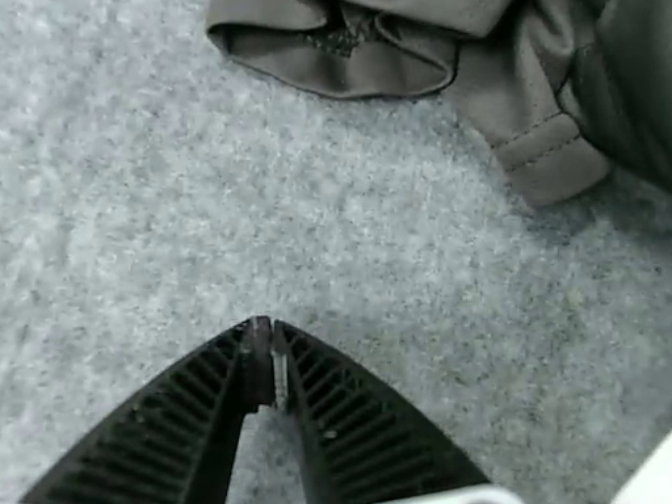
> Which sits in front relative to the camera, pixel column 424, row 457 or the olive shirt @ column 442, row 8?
pixel column 424, row 457
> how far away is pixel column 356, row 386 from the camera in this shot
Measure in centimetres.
roughly 11 centimetres
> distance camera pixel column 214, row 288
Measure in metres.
roughly 0.14 metres
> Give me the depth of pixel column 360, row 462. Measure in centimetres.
roughly 9 centimetres
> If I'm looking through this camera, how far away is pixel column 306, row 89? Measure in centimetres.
roughly 15 centimetres
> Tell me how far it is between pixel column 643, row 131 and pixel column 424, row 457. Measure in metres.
roughly 0.09 metres
